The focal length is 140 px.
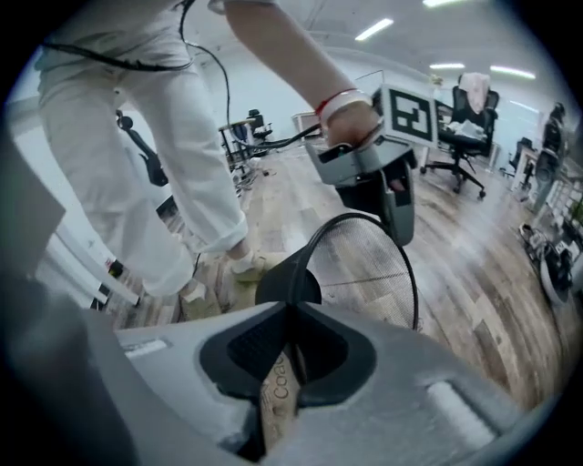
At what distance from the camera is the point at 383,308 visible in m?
0.330

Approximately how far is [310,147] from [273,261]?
36.9 cm

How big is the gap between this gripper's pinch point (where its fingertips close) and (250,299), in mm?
399

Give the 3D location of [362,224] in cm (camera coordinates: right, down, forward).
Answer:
(33.3, -3.5, 62.0)

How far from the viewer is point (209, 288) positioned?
0.487m

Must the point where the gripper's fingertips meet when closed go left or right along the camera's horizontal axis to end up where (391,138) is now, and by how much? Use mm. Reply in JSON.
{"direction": "right", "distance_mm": 94}

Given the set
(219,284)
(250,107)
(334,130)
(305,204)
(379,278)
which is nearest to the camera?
(334,130)

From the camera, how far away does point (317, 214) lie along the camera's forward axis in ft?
2.442

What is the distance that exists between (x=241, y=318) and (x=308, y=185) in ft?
3.594

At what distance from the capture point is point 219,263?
58.1cm

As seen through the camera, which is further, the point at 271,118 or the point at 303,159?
the point at 271,118

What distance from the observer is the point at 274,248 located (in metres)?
0.601

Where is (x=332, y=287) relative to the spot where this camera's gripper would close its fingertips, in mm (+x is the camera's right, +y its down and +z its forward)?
(133, 127, 310)

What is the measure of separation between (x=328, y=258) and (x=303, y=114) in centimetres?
463.5

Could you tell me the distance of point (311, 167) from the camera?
1.451m

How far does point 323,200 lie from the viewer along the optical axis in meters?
0.843

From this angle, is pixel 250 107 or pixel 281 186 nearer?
pixel 281 186

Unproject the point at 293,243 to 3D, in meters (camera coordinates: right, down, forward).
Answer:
(0.003, 0.053, 0.607)

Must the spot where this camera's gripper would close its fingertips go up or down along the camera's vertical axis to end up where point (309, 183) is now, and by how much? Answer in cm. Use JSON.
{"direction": "up", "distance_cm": 45.2}

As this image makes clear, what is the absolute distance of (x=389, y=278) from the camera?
1.295 feet

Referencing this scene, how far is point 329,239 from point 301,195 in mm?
482

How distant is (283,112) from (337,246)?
15.524 feet

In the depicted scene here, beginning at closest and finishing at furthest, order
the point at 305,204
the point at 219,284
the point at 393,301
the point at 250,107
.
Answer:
the point at 393,301 → the point at 219,284 → the point at 305,204 → the point at 250,107

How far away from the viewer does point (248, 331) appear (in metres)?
0.063

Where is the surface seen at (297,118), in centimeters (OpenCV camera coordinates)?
(12.9, -343.3, 347.5)

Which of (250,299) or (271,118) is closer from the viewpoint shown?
(250,299)
